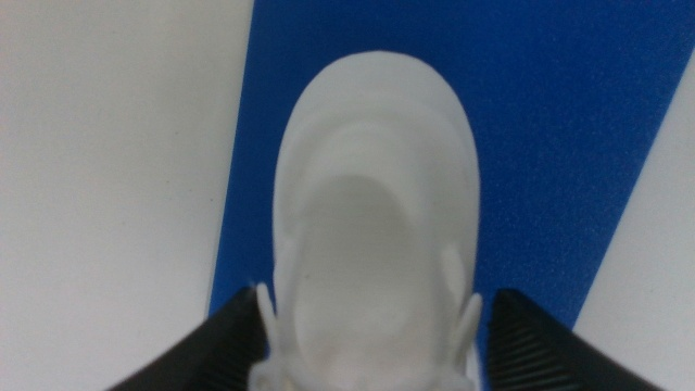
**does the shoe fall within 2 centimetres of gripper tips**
No.

